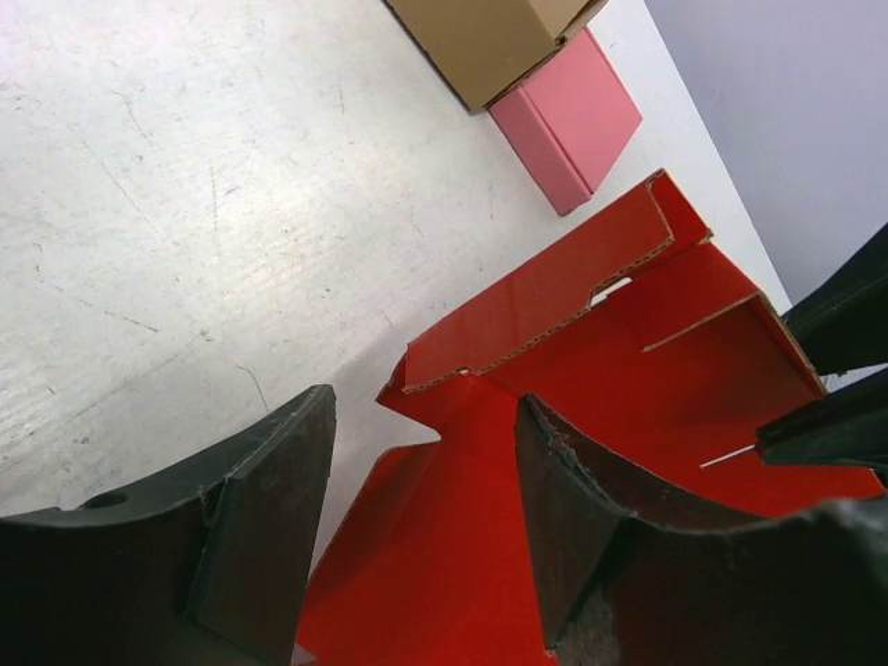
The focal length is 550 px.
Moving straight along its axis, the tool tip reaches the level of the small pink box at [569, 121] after 236 mm.
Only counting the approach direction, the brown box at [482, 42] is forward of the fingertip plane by 221 mm.
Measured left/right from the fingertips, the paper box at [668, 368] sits 73 mm to the right.
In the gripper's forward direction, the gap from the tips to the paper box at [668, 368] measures 16 mm.
